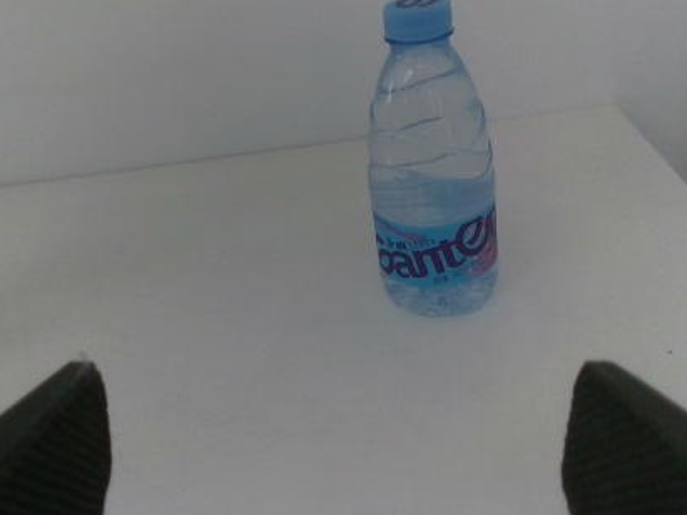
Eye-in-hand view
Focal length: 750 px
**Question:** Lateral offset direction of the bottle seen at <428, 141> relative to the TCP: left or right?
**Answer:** right

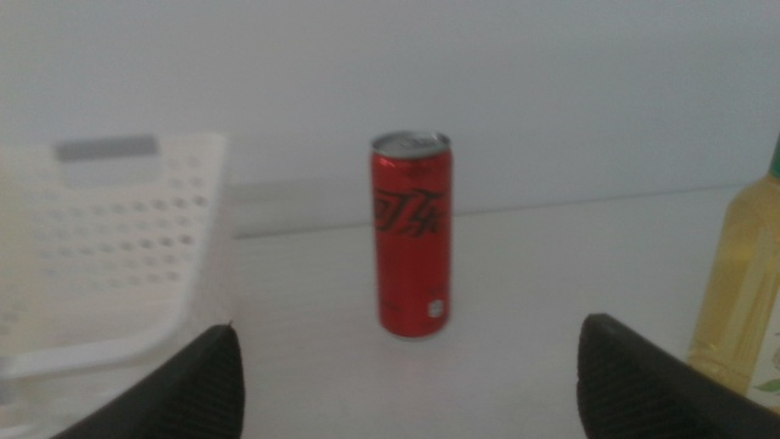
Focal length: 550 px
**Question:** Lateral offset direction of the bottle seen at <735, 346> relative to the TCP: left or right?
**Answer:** right

